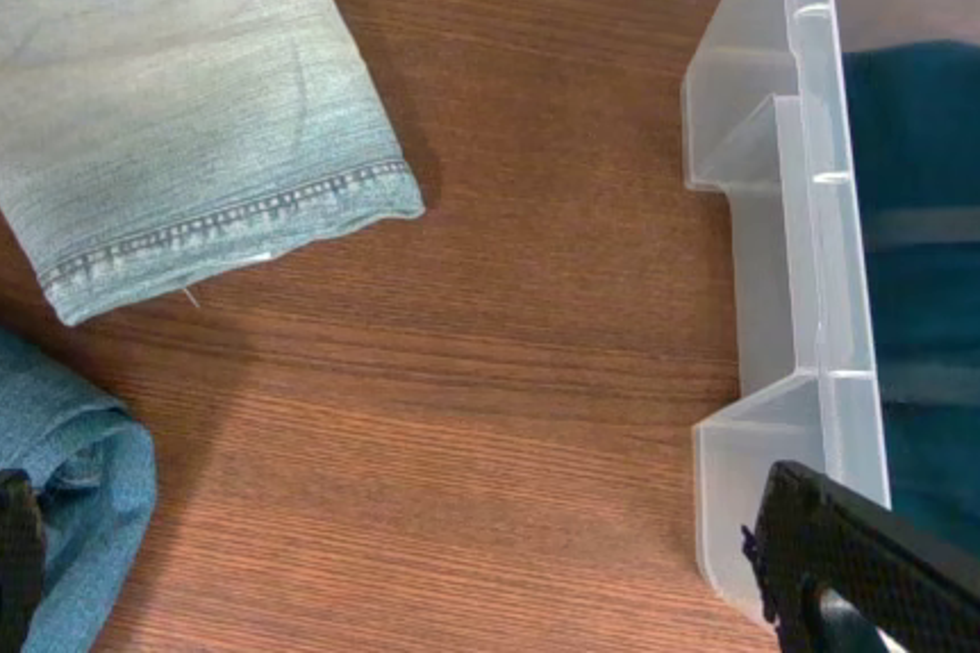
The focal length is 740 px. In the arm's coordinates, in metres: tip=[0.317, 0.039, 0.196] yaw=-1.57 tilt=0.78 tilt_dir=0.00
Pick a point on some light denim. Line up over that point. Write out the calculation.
Light denim: at (180, 133)
Spot straight below the gripper: (406, 501)
Gap right in the picture ≈ -0.090 m
Gap up in the picture ≈ 0.138 m
Picture right, in the arm's axes = (cos(yaw), sin(yaw)) = (cos(-1.57), sin(-1.57)) = (0.001, -1.000)
Picture up, in the arm's axes = (-sin(yaw), cos(yaw)) = (1.000, 0.001)
Move = gap right × picture right + gap up × picture up = -0.090 × (0.001, -1.000) + 0.138 × (1.000, 0.001) = (0.138, 0.090) m
New position = tip + move = (0.317, 0.039) + (0.138, 0.090) = (0.455, 0.129) m
Length of the move = √(0.138² + 0.090²) = 0.165 m
Lined up already (within 0.02 m)? 0.165 ≥ 0.02, so no
